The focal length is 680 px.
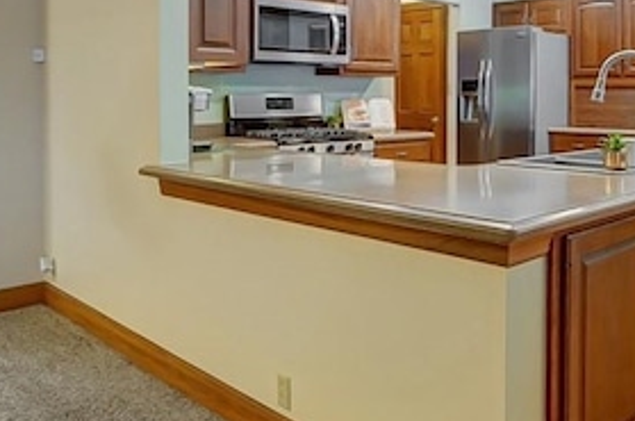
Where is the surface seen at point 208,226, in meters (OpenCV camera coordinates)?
(-0.38, 0.04, 2.72)

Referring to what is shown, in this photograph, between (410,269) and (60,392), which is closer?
(410,269)

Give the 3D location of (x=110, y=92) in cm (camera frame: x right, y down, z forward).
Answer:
(-91, -56, 339)

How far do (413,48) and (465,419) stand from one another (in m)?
5.07

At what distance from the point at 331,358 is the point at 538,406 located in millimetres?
671

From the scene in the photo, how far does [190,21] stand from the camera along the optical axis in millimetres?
3012

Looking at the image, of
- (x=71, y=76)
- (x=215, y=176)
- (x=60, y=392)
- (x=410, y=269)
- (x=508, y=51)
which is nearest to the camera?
(x=410, y=269)

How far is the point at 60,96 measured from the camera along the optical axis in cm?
399

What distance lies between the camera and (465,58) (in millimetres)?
5722

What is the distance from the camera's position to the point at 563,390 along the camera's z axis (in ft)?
5.76

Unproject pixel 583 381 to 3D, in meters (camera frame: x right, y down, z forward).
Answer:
(0.72, 0.46, 1.82)

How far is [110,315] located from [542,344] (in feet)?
7.87

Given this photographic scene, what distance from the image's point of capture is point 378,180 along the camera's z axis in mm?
2285

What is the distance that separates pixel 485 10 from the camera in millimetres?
6339

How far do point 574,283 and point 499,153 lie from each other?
4.02 meters

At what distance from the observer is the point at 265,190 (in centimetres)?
226

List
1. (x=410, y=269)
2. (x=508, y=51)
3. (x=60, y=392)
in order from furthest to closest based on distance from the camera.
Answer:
(x=508, y=51) > (x=60, y=392) > (x=410, y=269)

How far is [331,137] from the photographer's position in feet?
15.4

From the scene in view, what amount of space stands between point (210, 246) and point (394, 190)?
0.91 m

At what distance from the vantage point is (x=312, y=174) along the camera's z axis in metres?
2.51

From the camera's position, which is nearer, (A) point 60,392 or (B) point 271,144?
(A) point 60,392

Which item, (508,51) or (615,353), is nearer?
(615,353)

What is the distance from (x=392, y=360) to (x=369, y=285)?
0.69ft
